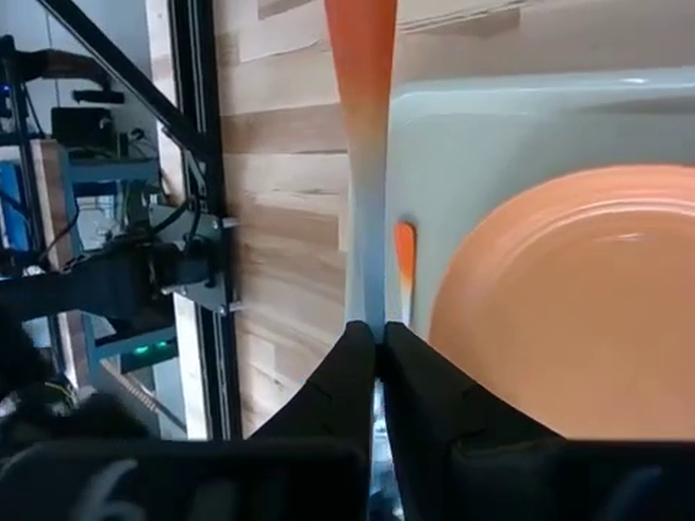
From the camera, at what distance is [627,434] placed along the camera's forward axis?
0.270 metres

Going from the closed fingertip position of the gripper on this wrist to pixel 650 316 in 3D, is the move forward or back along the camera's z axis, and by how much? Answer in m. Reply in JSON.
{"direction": "forward", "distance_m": 0.141}

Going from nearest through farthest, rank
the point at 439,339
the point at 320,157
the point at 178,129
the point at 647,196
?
the point at 647,196, the point at 439,339, the point at 320,157, the point at 178,129

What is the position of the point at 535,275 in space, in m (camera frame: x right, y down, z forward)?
(0.116, 0.009, 0.292)

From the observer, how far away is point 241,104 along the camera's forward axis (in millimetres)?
530

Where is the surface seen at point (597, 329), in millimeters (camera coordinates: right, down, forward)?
(145, 40, 273)

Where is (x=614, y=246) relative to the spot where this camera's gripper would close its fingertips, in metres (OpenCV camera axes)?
(0.137, -0.028, 0.147)

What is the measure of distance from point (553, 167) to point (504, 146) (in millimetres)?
36

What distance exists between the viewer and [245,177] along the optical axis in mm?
548

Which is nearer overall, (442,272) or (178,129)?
(442,272)

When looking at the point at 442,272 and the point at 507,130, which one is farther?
the point at 442,272

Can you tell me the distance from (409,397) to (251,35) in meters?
0.505

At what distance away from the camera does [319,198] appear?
0.461 metres

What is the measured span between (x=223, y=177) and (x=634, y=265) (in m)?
0.464

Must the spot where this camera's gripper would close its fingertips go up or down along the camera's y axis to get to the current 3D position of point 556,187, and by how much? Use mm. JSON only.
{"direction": "up", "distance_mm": 60}

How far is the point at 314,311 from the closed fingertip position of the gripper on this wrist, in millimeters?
388

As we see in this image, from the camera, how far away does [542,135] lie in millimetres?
286

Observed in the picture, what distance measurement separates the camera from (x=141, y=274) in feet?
1.694

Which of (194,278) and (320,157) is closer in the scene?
(320,157)

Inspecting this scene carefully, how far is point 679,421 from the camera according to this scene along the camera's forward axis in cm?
24.9

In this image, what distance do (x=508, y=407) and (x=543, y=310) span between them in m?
0.248

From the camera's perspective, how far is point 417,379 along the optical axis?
0.076 metres

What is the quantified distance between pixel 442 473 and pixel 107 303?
50.5cm

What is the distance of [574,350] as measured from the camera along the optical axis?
285 mm

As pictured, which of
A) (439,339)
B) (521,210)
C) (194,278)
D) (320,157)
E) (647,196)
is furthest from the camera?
(194,278)

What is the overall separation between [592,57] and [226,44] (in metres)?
0.407

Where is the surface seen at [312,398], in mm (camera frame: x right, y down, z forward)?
(-5, 20, 68)
